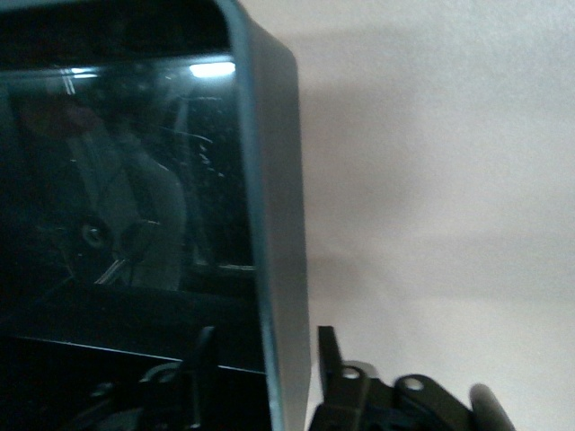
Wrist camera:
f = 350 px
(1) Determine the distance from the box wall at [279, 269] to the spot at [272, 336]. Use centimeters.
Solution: Around 2 centimeters.
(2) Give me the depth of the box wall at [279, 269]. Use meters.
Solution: Estimated at 0.12 meters.
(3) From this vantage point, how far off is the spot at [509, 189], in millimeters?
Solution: 181 millimeters, roughly.
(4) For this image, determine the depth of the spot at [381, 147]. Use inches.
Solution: Roughly 7 inches from the viewpoint.
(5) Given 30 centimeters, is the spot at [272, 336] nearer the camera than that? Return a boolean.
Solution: True
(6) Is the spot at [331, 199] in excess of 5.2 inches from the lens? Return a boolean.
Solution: True
